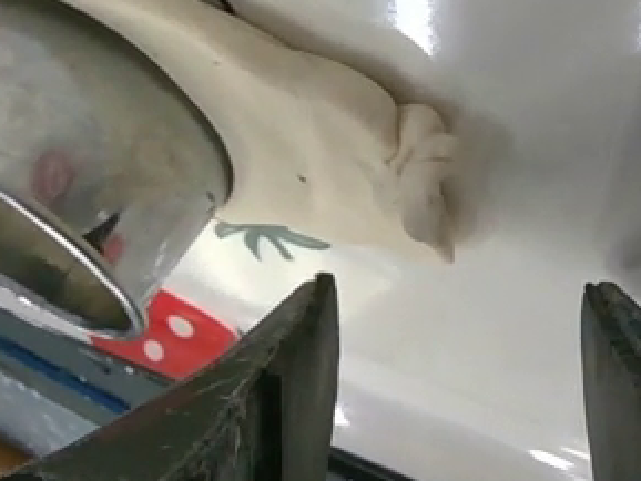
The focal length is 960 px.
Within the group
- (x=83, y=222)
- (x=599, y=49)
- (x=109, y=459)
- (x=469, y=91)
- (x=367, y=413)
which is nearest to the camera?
(x=109, y=459)

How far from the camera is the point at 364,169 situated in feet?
0.504

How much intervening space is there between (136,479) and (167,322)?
222mm

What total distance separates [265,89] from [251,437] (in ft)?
0.226

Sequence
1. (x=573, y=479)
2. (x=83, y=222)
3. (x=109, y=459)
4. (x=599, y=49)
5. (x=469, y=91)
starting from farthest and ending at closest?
1. (x=573, y=479)
2. (x=83, y=222)
3. (x=469, y=91)
4. (x=599, y=49)
5. (x=109, y=459)

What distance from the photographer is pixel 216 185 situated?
0.599ft

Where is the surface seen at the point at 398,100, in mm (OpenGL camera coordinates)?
(12, 21, -141)

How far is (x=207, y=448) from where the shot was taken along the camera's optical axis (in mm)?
86

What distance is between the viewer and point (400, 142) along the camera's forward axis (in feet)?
0.476

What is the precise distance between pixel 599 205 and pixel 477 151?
20 mm

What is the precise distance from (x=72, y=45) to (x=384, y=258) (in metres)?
0.067

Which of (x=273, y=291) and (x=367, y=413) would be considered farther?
(x=367, y=413)

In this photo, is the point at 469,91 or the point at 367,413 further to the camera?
the point at 367,413

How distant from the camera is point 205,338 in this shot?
29.2cm

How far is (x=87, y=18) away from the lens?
0.544 feet

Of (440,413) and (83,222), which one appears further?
(440,413)

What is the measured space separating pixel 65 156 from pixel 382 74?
0.174ft

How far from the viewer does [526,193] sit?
5.61 inches

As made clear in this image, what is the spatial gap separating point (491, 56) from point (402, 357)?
0.379ft

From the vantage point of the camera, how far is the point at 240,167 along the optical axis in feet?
0.587

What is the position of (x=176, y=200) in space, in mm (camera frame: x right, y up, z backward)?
(-24, 7, -173)

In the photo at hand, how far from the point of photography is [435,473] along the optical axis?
27.3cm

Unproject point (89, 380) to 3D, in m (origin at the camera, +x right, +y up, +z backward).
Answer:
(-0.099, -0.061, -0.454)
